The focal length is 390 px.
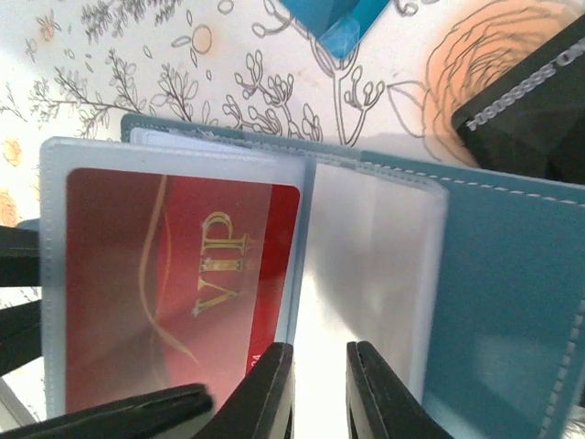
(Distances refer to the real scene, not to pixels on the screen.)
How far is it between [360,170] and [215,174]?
38mm

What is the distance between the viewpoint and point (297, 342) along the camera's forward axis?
0.125 metres

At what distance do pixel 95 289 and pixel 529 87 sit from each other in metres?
0.108

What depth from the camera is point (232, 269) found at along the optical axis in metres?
0.111

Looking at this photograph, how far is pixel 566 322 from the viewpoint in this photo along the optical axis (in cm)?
7.8

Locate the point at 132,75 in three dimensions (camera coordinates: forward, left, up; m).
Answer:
(0.155, 0.061, 0.055)

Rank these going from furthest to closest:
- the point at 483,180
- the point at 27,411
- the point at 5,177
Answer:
1. the point at 27,411
2. the point at 5,177
3. the point at 483,180

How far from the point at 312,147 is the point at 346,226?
0.026 metres

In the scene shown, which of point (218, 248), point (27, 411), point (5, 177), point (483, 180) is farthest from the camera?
point (27, 411)

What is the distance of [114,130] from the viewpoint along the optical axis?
0.545 feet

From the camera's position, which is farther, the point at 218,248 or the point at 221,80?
the point at 221,80

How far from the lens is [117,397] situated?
100mm

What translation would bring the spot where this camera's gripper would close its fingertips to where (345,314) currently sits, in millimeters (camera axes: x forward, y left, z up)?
(16, -7, 8)

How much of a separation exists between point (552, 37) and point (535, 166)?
2.7cm

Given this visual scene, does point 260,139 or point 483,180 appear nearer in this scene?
point 483,180

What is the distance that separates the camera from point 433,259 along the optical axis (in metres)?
0.092

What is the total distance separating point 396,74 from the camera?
9.9 cm

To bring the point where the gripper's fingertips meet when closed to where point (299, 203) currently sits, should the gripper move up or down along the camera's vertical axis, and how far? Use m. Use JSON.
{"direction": "up", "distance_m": 0.039}

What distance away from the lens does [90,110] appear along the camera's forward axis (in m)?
0.173

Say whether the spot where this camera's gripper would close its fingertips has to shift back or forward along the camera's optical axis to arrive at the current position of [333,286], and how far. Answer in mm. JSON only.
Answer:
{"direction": "forward", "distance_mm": 18}

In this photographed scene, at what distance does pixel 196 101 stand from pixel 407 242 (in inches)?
3.50

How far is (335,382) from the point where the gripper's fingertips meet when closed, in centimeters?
2.7

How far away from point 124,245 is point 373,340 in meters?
0.068

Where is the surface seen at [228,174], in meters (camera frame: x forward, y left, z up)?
(0.102, 0.016, 0.012)

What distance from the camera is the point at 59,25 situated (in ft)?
0.577

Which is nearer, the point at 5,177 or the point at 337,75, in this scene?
the point at 337,75

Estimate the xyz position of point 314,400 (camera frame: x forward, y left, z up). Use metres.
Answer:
(0.124, -0.007, -0.058)
